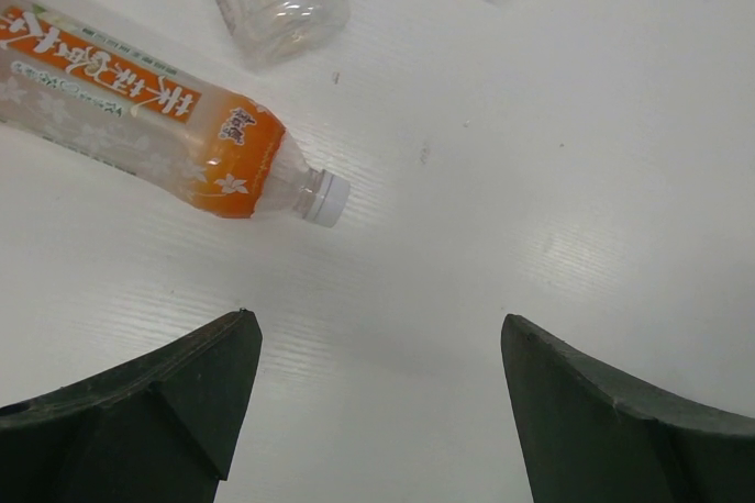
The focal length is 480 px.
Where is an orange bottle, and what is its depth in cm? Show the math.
Location: (141, 121)
Opposite edges: (108, 164), (151, 56)
Size in pixels = √((151 - 108)² + (164 - 56)²) = 116 px
Actual size ≈ 5.5 cm
Distance = focal length · actual size / size in pixels = 480 · 5.5 / 116 = 22.8 cm
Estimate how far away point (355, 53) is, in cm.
29.6
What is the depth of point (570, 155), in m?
0.346
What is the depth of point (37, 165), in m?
0.262
